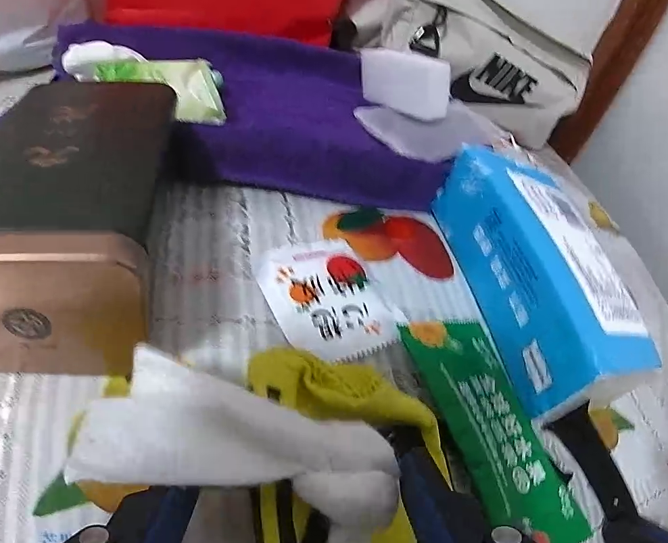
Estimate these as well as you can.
Depth-wise, of the surface at (178, 209) and the surface at (586, 368), the nearer is the surface at (586, 368).
The z-distance from the camera to the surface at (35, 245) is 9.0 centimeters.
The distance from the camera to the surface at (131, 429) is 8.2 centimeters.
The estimated depth of the surface at (232, 500) from the camera is 11.8 centimeters.
The surface at (253, 522) is at a depth of 11.5 centimeters.
